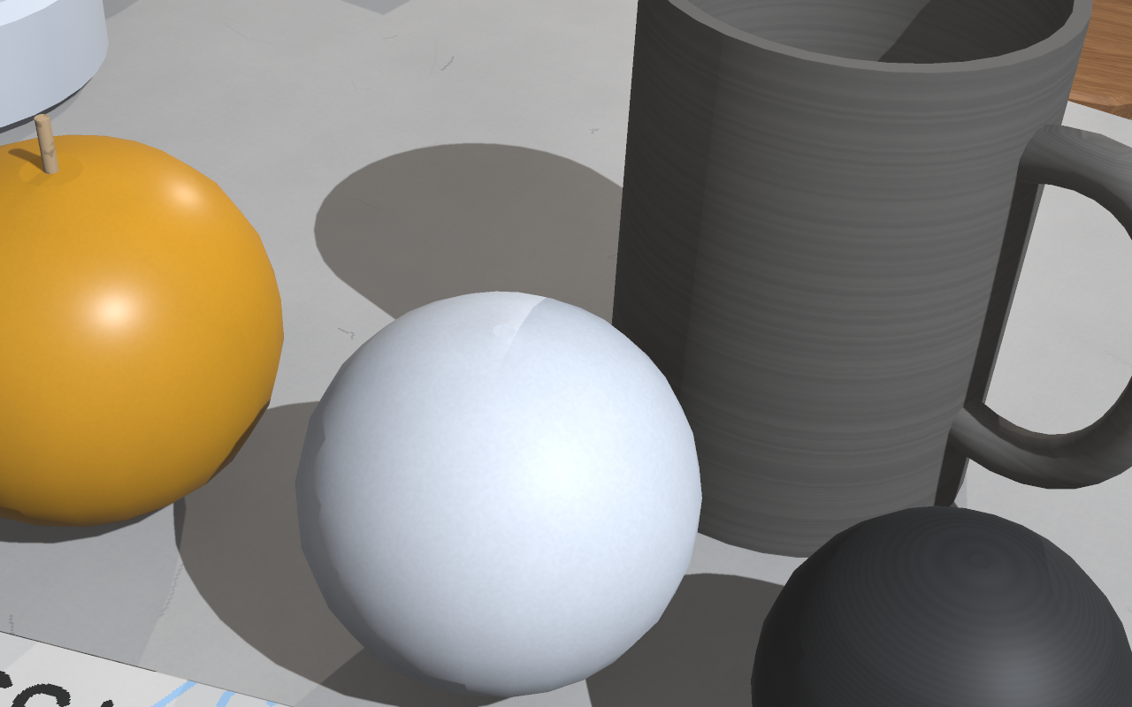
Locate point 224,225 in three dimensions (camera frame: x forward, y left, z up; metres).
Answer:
(0.273, 0.060, 0.023)

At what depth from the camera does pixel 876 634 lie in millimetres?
211

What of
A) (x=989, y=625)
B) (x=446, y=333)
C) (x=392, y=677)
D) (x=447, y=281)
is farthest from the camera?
(x=447, y=281)

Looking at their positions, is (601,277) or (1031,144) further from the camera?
(601,277)

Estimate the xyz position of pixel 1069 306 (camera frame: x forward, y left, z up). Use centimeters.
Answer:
(36.6, -11.9, 1.1)

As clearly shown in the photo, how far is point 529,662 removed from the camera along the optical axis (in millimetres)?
233

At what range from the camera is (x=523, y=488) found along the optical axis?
223 millimetres

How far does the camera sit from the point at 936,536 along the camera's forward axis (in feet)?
0.722

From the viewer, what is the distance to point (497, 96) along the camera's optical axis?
43.5 centimetres

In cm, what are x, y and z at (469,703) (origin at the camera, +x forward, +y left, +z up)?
(26.3, 1.6, -6.0)

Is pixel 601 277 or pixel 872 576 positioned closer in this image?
pixel 872 576

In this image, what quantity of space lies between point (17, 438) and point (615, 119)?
0.716 ft

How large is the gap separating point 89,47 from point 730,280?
234mm

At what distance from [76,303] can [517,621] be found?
3.53 inches

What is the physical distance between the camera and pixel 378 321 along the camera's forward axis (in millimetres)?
348

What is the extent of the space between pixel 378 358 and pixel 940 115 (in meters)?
0.095

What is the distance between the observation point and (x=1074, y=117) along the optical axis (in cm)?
44.2

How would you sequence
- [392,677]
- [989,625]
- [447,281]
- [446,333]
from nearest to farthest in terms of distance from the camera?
[989,625] < [446,333] < [392,677] < [447,281]

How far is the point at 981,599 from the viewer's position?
210 mm

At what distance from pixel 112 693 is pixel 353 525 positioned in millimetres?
42

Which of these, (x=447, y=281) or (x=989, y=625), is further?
(x=447, y=281)

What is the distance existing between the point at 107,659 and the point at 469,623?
55 millimetres

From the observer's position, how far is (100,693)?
226mm
